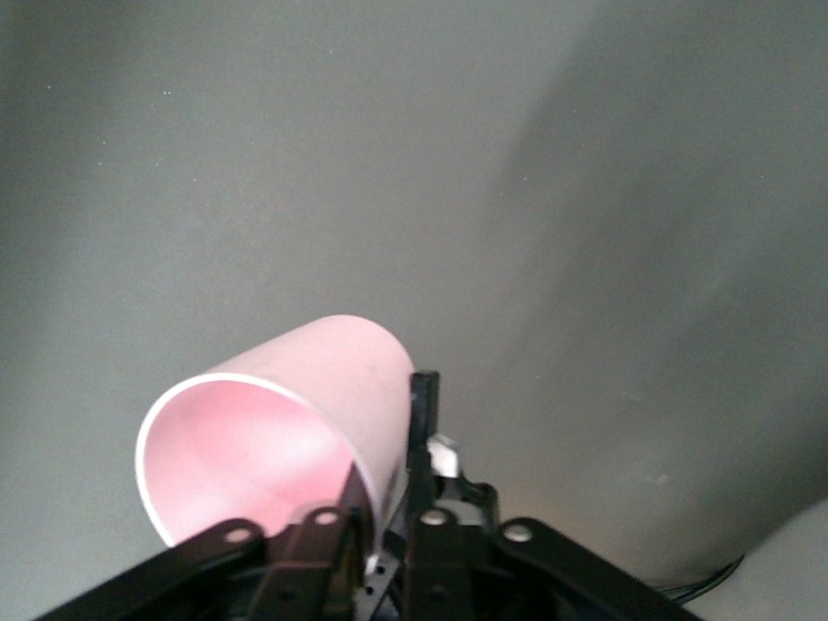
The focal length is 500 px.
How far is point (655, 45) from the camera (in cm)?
45.2
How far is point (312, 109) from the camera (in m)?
0.477
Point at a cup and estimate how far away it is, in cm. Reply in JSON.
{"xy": [260, 439], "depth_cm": 19.0}
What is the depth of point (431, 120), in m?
0.481
